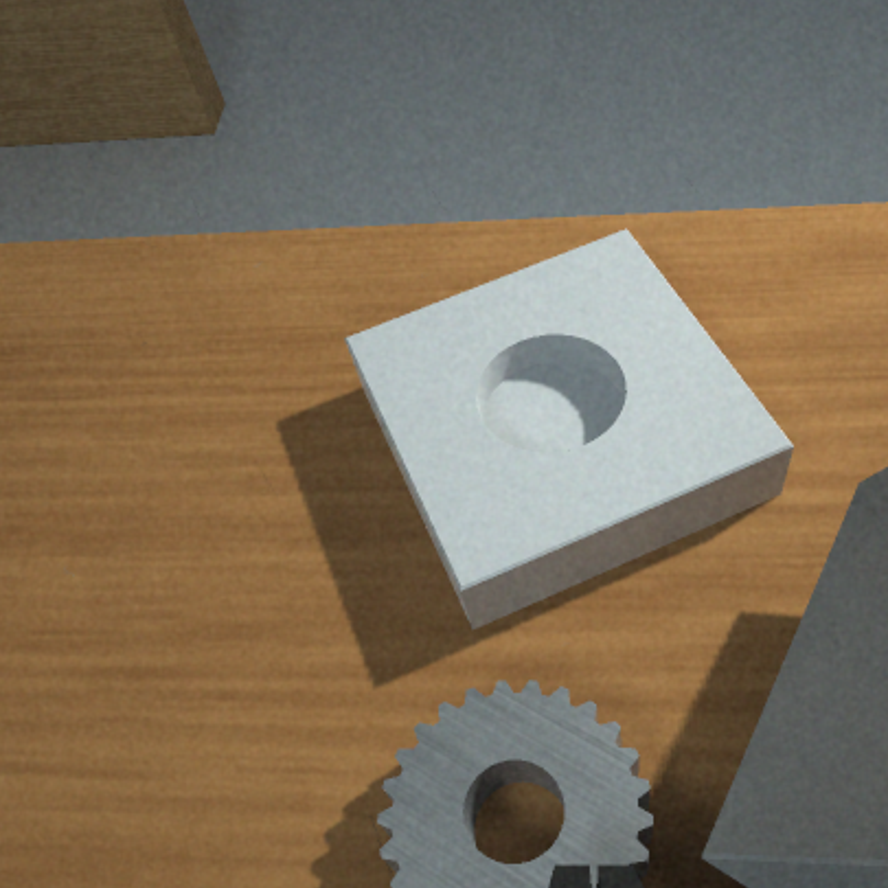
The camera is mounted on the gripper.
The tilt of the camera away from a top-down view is 37°.
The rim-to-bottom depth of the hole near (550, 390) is 8 mm.
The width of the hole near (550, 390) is 29 mm.
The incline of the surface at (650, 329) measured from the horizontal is 0°.
